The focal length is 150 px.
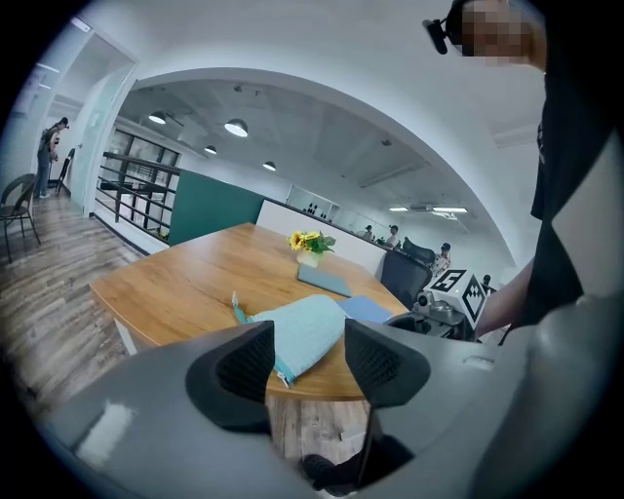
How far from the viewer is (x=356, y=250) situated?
1175 millimetres

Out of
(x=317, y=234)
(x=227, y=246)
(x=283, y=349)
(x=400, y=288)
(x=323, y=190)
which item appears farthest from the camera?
(x=323, y=190)

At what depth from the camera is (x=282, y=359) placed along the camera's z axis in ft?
0.606

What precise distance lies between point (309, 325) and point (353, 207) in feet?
17.964

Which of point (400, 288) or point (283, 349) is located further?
point (400, 288)

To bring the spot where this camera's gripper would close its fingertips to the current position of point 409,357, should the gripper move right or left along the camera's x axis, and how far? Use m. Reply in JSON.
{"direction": "right", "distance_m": 0.029}

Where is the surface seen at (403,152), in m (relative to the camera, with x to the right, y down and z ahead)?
(2.029, -2.141, 2.619)

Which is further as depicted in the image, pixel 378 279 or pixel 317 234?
pixel 378 279

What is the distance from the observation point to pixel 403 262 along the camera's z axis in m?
1.164

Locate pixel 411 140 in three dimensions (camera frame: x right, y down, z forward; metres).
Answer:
(1.046, -1.130, 1.155)

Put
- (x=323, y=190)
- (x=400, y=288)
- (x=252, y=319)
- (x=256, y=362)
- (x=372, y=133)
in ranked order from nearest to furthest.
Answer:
(x=256, y=362) → (x=252, y=319) → (x=400, y=288) → (x=372, y=133) → (x=323, y=190)

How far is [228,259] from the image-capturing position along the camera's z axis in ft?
1.421

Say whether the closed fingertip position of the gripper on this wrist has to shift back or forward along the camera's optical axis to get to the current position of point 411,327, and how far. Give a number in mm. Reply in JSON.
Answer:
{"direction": "forward", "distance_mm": 87}

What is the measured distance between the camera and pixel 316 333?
0.239 meters

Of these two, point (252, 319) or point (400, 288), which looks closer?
point (252, 319)

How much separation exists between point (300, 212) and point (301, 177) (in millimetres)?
4670

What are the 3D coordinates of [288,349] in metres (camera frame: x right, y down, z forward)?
(-0.037, 0.158, 0.201)

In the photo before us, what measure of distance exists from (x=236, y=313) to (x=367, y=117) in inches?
72.24

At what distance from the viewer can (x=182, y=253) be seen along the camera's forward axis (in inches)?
13.46

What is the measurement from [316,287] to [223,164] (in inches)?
261.61

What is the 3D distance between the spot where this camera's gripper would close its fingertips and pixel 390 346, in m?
0.064

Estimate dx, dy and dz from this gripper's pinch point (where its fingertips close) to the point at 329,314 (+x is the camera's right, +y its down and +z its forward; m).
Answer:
(0.027, 0.082, 0.173)

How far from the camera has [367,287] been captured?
0.708 m

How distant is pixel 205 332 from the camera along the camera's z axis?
0.606 ft

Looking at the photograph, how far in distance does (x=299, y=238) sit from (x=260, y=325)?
55.7 cm

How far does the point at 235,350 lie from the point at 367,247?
4.019ft

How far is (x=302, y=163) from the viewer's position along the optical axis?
501.9cm
